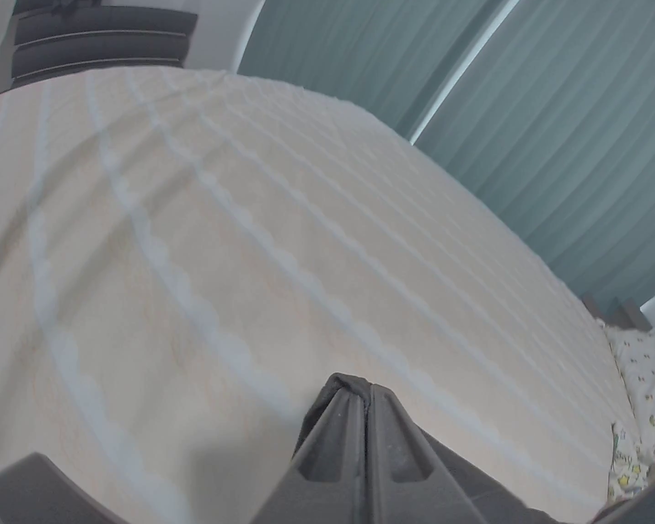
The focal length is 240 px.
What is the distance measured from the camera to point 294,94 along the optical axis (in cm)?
60.5

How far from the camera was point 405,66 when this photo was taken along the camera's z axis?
1.02 metres

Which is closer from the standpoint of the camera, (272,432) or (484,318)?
(272,432)

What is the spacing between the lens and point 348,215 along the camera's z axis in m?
0.28

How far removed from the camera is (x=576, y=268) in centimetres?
91.5

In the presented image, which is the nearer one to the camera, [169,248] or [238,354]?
[238,354]

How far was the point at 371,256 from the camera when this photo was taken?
0.789 feet

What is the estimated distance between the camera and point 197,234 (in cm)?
16.7

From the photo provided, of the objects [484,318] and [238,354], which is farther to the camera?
[484,318]

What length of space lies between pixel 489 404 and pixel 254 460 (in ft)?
0.66

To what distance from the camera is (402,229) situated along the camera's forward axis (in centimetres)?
31.4

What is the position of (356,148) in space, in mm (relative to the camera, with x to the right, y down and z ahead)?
(57, -244, 479)

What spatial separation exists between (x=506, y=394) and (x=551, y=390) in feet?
0.46

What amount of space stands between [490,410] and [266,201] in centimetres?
28.9

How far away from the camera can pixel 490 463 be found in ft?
0.41

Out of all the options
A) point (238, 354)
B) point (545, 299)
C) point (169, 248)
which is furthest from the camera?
point (545, 299)

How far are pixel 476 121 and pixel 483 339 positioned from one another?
1.24 meters

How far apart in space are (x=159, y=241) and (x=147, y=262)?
0.064 feet

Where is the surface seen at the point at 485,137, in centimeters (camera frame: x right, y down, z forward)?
(79.5, -65.4, 97.2)

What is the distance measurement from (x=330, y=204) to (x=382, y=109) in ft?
4.17

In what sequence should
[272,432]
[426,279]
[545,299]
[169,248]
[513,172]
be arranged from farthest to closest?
1. [513,172]
2. [545,299]
3. [426,279]
4. [169,248]
5. [272,432]

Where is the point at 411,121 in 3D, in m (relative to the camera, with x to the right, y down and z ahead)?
(0.440, -0.779, 1.142)

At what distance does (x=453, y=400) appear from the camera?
157 millimetres
